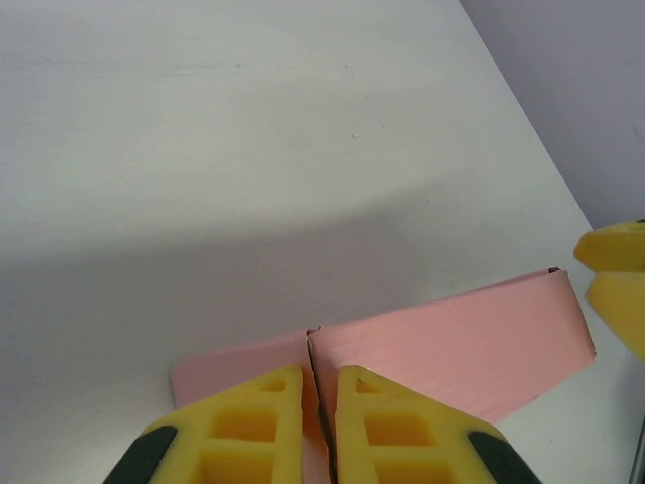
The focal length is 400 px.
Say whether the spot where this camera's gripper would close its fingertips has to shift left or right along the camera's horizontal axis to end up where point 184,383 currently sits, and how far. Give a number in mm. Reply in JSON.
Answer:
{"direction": "left", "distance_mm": 55}

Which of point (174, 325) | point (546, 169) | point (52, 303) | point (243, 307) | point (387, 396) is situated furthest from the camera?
point (546, 169)

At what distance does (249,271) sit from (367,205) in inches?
4.30

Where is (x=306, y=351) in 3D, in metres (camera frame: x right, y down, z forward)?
(-0.003, 0.027, 0.097)

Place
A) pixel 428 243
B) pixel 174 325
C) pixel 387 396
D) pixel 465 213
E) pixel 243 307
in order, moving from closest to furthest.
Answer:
1. pixel 387 396
2. pixel 174 325
3. pixel 243 307
4. pixel 428 243
5. pixel 465 213

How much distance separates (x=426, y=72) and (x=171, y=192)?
0.32 meters

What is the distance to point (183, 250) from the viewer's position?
0.19 meters

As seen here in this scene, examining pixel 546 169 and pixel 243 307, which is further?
pixel 546 169

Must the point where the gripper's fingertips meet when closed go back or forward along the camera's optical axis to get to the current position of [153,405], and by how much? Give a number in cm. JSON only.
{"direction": "forward", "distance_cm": 6.2}

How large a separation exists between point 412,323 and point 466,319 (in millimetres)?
27

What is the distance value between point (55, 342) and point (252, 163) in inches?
5.21

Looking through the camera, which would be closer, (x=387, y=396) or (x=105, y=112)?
(x=387, y=396)

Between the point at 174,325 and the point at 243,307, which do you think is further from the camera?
the point at 243,307

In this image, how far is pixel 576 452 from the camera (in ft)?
1.02

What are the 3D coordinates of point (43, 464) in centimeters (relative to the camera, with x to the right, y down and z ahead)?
(-9.2, 7.4, 13.0)

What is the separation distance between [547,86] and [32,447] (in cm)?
70.0

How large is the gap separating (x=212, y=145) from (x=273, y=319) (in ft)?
0.33

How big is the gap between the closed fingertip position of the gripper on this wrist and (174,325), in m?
0.10

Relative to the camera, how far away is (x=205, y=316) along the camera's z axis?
7.10 inches

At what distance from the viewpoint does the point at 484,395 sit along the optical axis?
0.13 metres

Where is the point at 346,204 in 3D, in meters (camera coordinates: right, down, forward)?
(0.018, -0.025, 0.264)

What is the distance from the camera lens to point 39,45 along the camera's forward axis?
182 millimetres

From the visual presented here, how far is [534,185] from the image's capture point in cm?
46.6

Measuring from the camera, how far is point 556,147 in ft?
1.98

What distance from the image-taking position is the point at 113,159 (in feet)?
0.60

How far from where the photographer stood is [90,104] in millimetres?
186

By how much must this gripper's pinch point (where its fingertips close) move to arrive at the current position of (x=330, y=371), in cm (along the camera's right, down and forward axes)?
(0.1, -0.2, 0.7)
